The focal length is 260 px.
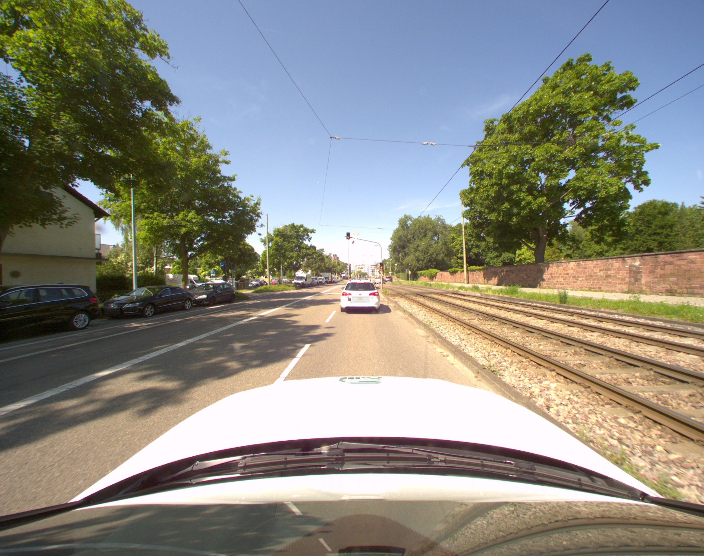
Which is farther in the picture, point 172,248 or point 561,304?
point 172,248

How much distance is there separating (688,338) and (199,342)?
11.1 metres

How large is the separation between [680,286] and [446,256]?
5978 centimetres

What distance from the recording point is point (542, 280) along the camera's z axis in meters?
21.1

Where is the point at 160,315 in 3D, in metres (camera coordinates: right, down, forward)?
(-9.74, 1.92, 13.08)

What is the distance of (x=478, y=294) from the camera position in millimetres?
19246

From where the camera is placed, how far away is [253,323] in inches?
346

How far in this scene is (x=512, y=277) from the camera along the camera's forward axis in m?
25.3

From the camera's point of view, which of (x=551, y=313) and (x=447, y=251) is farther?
(x=447, y=251)

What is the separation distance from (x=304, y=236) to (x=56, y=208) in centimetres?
4151

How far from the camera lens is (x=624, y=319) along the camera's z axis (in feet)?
27.0

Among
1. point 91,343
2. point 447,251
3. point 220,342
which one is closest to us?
point 220,342

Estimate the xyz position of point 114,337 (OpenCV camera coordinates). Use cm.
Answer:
(-708, 175, 768)

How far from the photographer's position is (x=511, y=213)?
20078 millimetres

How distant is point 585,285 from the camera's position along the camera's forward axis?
55.8 feet

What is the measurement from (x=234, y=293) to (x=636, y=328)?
21.3 meters

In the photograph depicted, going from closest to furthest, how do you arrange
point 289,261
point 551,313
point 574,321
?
point 574,321 < point 551,313 < point 289,261

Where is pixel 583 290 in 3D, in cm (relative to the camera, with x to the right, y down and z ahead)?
(1434, 90, 1667)

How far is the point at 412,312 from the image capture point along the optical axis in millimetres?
11004

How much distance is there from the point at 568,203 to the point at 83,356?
28.0m

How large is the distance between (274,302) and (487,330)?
13.6 meters

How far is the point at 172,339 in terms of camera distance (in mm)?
6835

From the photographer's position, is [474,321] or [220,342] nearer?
[220,342]
